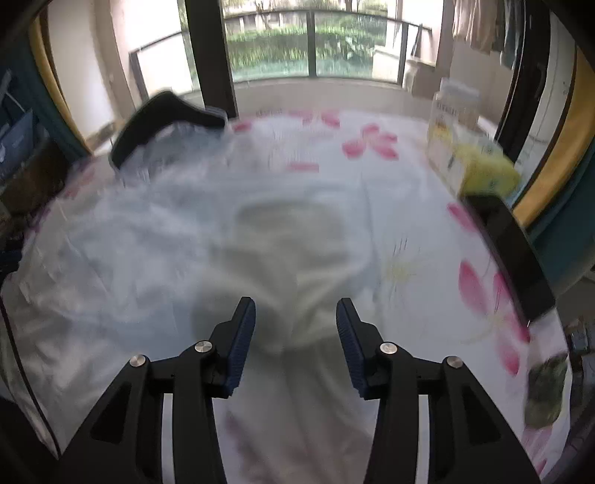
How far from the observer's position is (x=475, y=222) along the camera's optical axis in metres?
0.20

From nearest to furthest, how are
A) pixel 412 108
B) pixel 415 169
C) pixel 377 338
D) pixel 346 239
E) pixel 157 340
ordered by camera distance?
pixel 377 338 → pixel 157 340 → pixel 346 239 → pixel 415 169 → pixel 412 108

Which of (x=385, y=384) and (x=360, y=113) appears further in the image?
(x=360, y=113)

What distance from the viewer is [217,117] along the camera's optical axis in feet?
1.00

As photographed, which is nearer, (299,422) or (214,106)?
(299,422)

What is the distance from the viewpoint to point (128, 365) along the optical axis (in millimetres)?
62

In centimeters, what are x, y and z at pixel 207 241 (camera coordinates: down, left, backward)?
(-0.6, 7.9, -19.4)

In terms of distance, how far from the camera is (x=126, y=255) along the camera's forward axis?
0.19 metres

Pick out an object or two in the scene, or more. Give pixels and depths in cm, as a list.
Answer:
- boxes (468, 156): 18.9 cm

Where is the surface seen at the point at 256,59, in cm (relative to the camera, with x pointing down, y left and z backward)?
(-146.0, 30.6, -131.4)

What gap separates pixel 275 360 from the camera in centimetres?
13.6

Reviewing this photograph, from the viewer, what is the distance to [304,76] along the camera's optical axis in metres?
1.42

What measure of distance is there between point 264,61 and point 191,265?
1.87 m

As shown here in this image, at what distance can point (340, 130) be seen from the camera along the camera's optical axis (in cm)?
32.1

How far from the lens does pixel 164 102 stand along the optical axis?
0.30 metres

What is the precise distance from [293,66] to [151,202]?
1.78 metres

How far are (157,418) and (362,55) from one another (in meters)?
2.08

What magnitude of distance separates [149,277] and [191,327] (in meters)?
0.07
